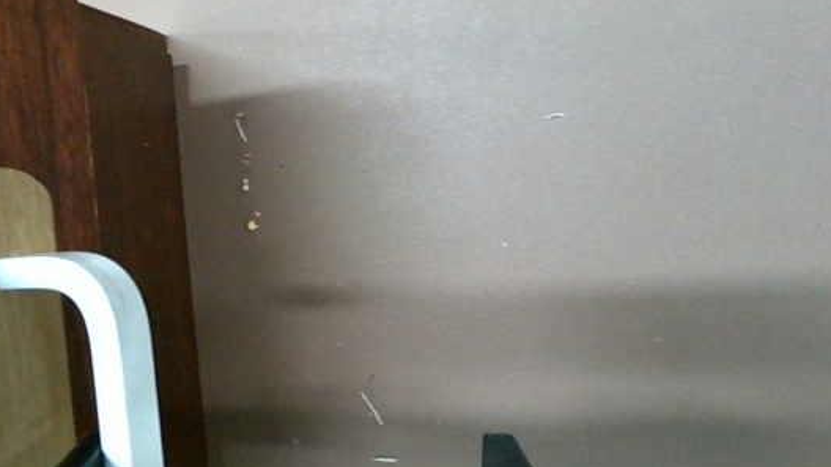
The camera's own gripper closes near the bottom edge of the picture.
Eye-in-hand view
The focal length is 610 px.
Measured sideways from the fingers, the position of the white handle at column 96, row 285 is 0.045 meters left.
